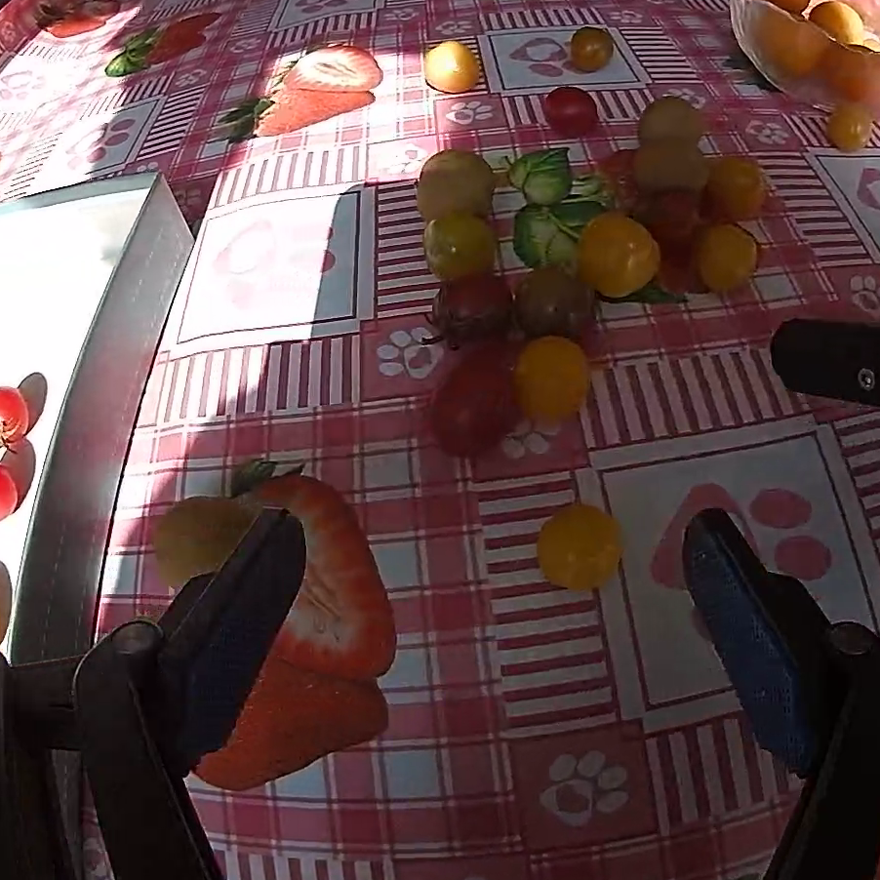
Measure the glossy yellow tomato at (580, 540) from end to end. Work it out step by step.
Actual size ≈ 1.9 cm
Opposite edges: (566, 587), (592, 507)
Apparent size = √((592 - 566)² + (587 - 507)²) = 84 px
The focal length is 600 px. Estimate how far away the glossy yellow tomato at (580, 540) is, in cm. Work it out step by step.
Distance = focal length × actual size / apparent size = 600 × 1.9 / 84 = 13.6 cm
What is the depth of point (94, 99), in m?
0.29
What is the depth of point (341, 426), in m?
0.16
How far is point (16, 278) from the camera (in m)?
0.20
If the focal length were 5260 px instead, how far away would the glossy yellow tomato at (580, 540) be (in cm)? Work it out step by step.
Distance = focal length × actual size / apparent size = 5260 × 1.9 / 84 = 119.0 cm
